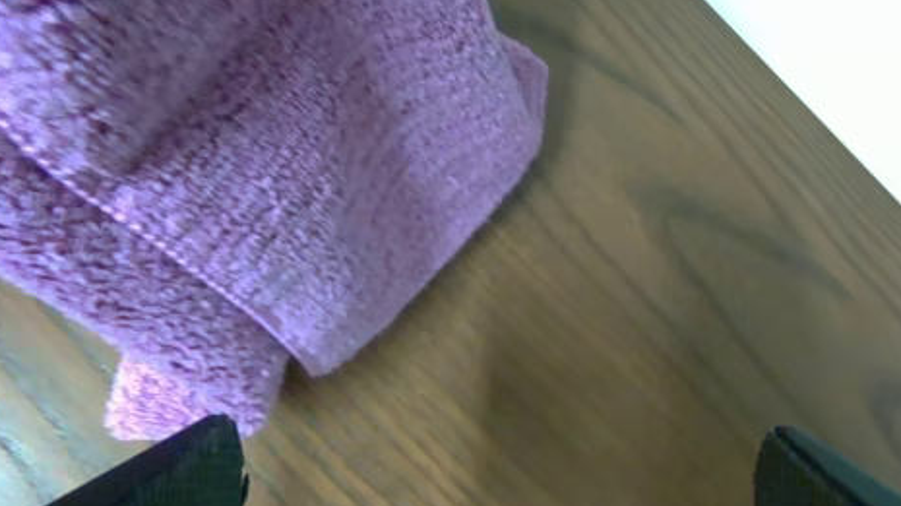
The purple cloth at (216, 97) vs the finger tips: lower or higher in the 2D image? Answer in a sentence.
In the 2D image, the purple cloth at (216, 97) appears higher than the finger tips.

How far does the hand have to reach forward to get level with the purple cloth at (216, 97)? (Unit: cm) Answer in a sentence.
The forward offset of the purple cloth at (216, 97) from the gripper's fingertips along the gripper's pointing direction is 4 centimetres.

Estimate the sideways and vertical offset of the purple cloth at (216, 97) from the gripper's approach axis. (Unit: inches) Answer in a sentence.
To line the gripper up with the purple cloth at (216, 97) in its own frame, it should move 2 inches to the left and 2 inches up.

